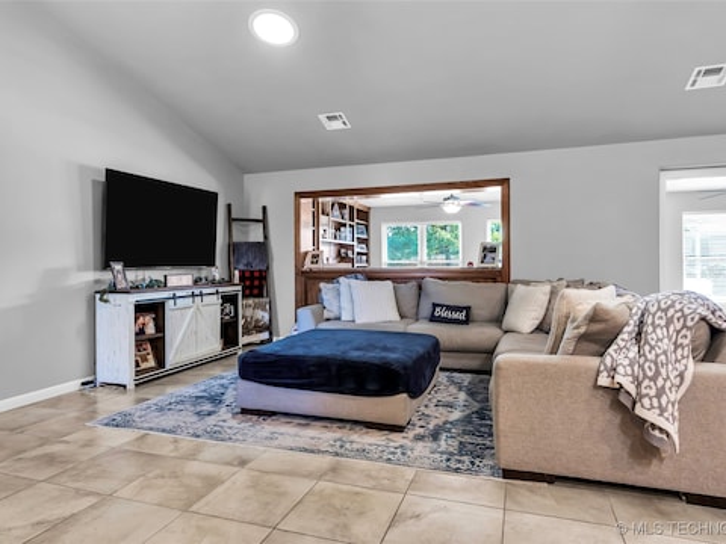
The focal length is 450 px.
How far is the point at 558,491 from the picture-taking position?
6.78ft

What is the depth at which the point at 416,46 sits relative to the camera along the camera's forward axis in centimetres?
367

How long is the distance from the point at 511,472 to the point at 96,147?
13.7 ft

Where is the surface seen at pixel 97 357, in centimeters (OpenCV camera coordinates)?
(-235, 76, 402)

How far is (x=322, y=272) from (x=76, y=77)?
324cm

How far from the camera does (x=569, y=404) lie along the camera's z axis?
81.0 inches

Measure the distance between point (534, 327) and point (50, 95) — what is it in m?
4.58

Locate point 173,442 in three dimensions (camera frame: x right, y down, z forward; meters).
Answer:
(-1.13, 1.01, 2.70)

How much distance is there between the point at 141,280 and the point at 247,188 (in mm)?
2184

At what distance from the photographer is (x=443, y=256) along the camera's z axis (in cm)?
914

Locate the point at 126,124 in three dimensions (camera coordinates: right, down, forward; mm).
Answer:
(-2264, -1412, 4340)

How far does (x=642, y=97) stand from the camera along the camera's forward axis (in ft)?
13.1

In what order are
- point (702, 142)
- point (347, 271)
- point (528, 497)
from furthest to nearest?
point (347, 271) > point (702, 142) > point (528, 497)

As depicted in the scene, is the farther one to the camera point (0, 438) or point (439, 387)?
point (439, 387)

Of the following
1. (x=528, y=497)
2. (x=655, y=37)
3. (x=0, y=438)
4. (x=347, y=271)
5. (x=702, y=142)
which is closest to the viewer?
(x=528, y=497)

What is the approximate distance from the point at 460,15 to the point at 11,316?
402 centimetres

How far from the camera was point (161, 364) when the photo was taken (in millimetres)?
4321

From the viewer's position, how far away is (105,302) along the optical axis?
397cm

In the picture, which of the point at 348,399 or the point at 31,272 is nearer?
the point at 348,399

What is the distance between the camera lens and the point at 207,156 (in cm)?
545

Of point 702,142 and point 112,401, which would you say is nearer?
point 112,401

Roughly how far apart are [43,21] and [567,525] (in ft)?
15.9

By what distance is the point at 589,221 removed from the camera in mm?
4855
